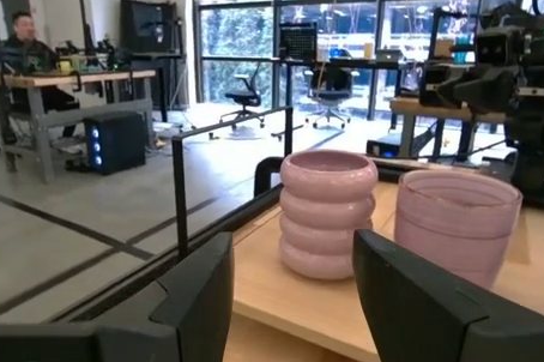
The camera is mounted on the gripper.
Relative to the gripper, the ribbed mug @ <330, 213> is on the right.
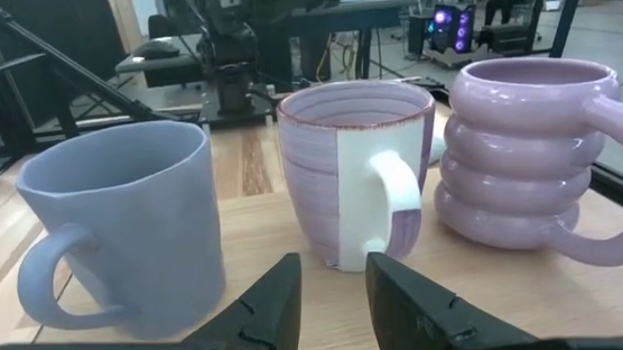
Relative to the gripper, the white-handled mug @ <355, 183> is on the right.
